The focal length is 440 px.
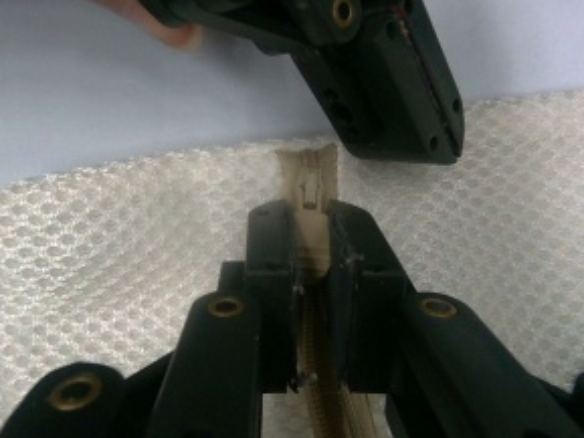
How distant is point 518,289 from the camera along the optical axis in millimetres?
116

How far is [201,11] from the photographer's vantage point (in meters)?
0.070

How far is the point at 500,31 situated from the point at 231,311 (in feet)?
0.398

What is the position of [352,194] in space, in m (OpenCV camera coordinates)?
(0.015, -0.006, 0.112)

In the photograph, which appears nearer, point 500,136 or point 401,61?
point 401,61

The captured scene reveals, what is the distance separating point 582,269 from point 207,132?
10.6 cm

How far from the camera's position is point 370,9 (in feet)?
0.268

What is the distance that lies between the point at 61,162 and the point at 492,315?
0.124 meters

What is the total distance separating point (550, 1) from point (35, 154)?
16.1cm

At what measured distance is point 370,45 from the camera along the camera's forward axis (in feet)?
0.269

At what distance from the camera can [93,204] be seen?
0.113 meters

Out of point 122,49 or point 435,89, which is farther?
point 122,49

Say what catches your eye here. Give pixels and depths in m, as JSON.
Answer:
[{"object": "zipper tape", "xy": [330, 422], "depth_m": 0.088}]

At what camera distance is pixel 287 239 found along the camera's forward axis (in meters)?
0.083

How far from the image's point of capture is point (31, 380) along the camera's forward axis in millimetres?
107

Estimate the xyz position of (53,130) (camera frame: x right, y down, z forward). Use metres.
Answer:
(-0.070, -0.026, 0.124)

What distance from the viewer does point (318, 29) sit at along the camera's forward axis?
0.075 meters
